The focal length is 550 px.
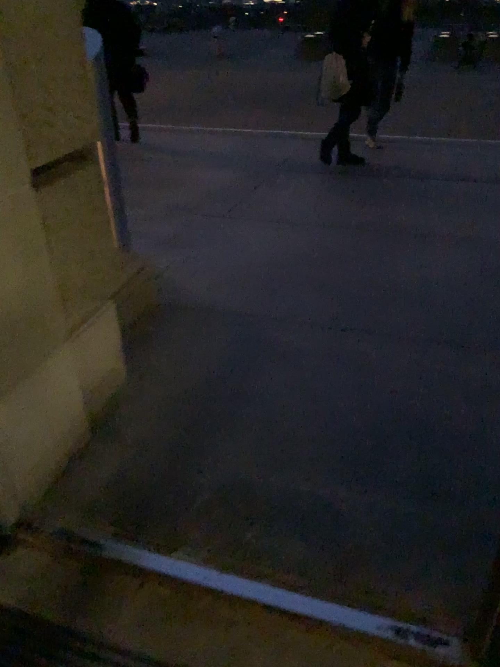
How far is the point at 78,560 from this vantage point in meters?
1.65

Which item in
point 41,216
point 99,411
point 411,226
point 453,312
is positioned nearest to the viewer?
point 41,216

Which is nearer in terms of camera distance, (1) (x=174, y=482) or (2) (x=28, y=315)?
(2) (x=28, y=315)

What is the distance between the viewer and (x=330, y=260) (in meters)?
3.46

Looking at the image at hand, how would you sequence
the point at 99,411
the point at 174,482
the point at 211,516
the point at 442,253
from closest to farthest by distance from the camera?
the point at 211,516
the point at 174,482
the point at 99,411
the point at 442,253

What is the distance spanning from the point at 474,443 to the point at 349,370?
0.61 meters

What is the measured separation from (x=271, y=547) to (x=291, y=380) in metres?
0.86

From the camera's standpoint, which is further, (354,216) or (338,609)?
(354,216)

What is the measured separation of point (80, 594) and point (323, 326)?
1658 mm

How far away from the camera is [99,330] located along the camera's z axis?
2.03 meters

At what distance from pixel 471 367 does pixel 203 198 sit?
9.48 feet

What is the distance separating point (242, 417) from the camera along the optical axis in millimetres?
2168

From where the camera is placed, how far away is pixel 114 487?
1.85m

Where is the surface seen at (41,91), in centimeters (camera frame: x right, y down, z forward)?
(-57, -65, 153)

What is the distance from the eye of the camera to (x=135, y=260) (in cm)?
257

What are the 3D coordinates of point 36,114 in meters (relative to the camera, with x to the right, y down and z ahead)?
(-0.58, -0.58, 1.51)

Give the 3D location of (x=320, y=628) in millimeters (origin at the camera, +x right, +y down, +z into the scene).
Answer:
(188, 792, 1455)

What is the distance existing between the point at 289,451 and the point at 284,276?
4.89 ft

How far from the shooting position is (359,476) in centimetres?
187

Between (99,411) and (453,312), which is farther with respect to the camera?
(453,312)

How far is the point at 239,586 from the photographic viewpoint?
1.53m

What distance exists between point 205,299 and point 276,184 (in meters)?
2.19

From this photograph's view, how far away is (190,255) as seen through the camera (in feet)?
11.8
